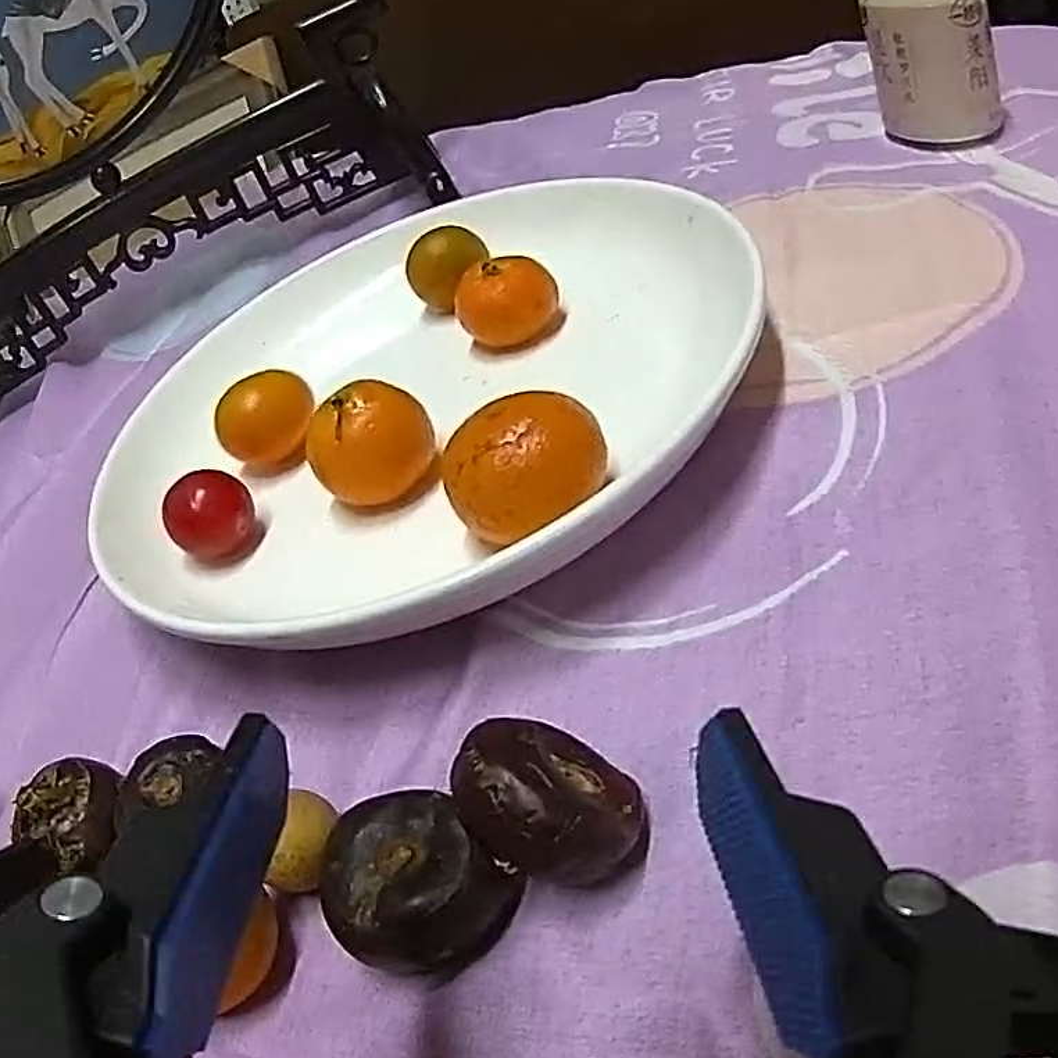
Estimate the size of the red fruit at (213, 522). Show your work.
True span ≈ 3.2 cm
Opposite edges: (189, 473), (231, 558)
Span in pixels = √((231 - 189)² + (558 - 473)²) = 95 px
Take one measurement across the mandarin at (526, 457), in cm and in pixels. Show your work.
True span ≈ 4.4 cm
Opposite edges: (451, 503), (593, 418)
Span in pixels = √((593 - 451)² + (503 - 418)²) = 165 px
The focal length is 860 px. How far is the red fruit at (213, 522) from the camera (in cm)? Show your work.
Depth = focal length × true span / span in pixels = 860 × 3.2 / 95 = 29.0 cm
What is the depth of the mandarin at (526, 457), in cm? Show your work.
Depth = focal length × true span / span in pixels = 860 × 4.4 / 165 = 22.9 cm
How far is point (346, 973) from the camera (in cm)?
16.8
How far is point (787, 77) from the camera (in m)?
0.466
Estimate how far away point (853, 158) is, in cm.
36.4
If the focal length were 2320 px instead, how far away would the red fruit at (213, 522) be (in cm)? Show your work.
Depth = focal length × true span / span in pixels = 2320 × 3.2 / 95 = 78.1 cm
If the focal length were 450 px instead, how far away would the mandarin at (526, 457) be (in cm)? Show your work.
Depth = focal length × true span / span in pixels = 450 × 4.4 / 165 = 12.0 cm
